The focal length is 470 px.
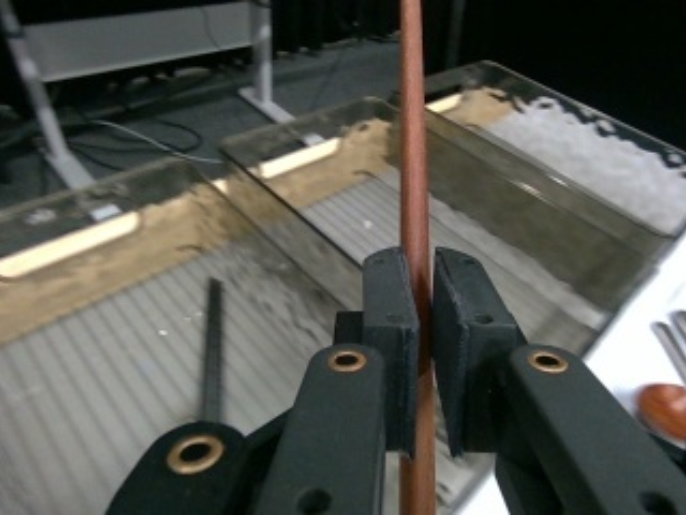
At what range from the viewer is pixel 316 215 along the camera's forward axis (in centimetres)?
39.8

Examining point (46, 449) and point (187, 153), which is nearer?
point (46, 449)

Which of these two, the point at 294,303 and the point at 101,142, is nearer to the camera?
the point at 294,303

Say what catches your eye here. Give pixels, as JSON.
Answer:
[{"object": "brown chopstick", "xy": [414, 162]}]

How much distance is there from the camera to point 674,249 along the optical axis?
40.1cm

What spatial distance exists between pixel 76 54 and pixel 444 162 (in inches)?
55.31

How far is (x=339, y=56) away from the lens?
2311 millimetres

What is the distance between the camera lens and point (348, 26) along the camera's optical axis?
7.868ft

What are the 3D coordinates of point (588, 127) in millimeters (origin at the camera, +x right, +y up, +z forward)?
(245, 130, 445)

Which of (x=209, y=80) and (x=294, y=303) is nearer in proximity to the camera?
(x=294, y=303)

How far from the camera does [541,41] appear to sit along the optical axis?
97.7 centimetres

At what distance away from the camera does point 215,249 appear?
34.1cm

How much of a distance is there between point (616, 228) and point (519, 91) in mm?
242

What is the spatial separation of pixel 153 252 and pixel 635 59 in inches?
34.86

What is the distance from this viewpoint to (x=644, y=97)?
31.65 inches

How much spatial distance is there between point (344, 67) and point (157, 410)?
219.9 centimetres

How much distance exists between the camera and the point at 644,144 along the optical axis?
41.3 centimetres

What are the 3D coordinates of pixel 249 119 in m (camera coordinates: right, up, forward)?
(-0.352, 0.527, 1.801)
